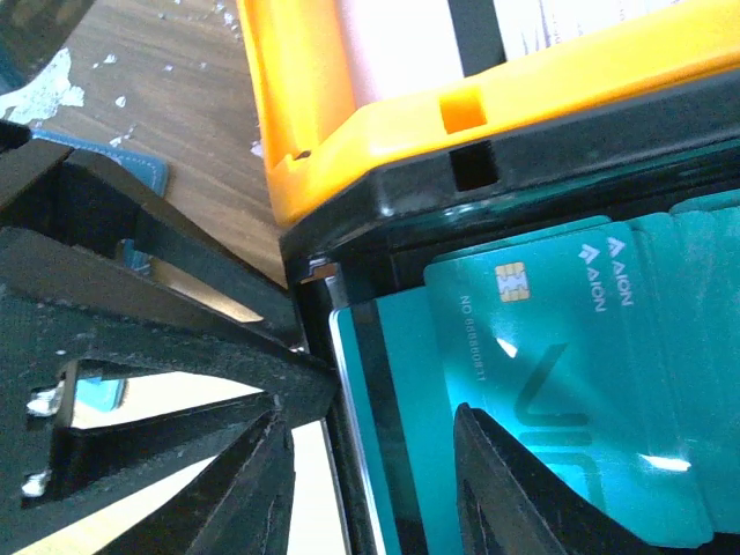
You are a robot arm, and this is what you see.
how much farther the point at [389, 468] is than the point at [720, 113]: 2.0 inches
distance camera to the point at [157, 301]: 3.4 inches
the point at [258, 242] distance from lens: 6.6 inches
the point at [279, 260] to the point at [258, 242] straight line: 0.4 inches
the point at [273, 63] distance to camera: 4.8 inches
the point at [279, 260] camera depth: 6.5 inches
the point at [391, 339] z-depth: 4.8 inches
